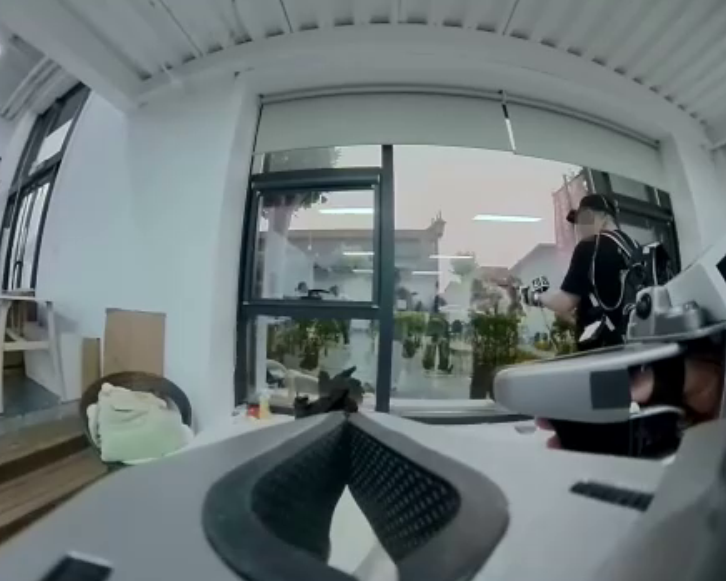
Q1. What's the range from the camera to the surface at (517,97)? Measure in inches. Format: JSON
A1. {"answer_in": 56.8}

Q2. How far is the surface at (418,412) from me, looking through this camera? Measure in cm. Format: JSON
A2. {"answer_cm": 143.0}

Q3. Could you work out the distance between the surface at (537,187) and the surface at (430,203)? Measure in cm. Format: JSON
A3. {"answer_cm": 81.1}

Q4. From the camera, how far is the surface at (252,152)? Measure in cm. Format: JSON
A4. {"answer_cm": 153.8}

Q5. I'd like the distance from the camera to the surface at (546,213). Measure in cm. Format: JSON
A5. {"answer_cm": 150.9}

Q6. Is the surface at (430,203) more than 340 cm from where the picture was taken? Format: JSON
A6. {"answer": false}

